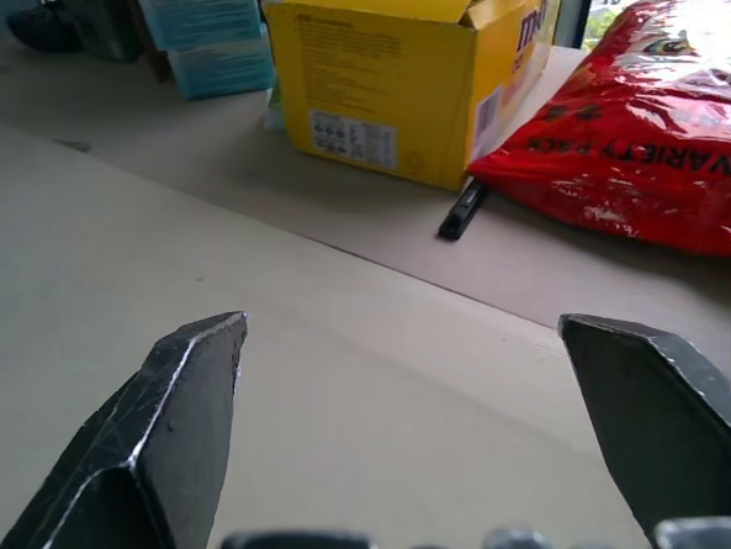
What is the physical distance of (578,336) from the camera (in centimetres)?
9.7

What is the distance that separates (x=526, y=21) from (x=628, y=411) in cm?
32.8

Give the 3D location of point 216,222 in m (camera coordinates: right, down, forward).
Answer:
(-0.099, -0.035, 0.322)

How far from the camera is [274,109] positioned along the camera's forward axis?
0.406 metres

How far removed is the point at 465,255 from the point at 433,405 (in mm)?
102

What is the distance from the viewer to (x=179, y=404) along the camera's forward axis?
0.230 ft

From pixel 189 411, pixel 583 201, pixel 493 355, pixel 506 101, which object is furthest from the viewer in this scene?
pixel 506 101

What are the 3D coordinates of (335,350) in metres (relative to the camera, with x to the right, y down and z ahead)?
(-0.015, 0.038, 0.244)

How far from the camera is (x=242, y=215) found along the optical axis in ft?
1.070

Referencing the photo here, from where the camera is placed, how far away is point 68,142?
1.331ft

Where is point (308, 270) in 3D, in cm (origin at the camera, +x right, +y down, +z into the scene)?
(-3.3, -0.2, 28.7)

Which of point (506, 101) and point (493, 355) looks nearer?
point (493, 355)

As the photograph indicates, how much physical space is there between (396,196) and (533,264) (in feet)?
0.347

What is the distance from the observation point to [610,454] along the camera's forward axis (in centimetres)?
8.6

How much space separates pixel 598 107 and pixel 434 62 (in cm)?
10.5

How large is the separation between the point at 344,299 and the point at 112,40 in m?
0.423

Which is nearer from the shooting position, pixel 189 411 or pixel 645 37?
pixel 189 411

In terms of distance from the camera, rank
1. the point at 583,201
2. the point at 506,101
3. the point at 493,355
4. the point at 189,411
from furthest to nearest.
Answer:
the point at 506,101, the point at 583,201, the point at 493,355, the point at 189,411

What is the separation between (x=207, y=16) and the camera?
401 mm

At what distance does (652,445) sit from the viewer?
7.3 cm

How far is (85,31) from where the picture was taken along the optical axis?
0.503 m

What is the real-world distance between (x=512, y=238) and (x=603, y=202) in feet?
0.182

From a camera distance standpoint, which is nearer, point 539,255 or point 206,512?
point 206,512
